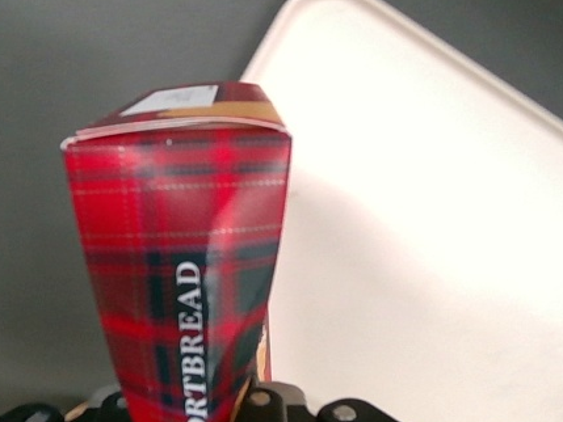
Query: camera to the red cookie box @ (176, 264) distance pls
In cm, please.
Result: Roughly 7.5 cm.
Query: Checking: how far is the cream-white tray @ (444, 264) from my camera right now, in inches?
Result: Roughly 14.6 in.
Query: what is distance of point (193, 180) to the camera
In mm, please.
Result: Roughly 73 mm.
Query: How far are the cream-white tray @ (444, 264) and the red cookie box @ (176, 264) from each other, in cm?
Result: Roughly 32.5 cm.
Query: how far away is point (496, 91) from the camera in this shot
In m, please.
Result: Roughly 0.338 m.
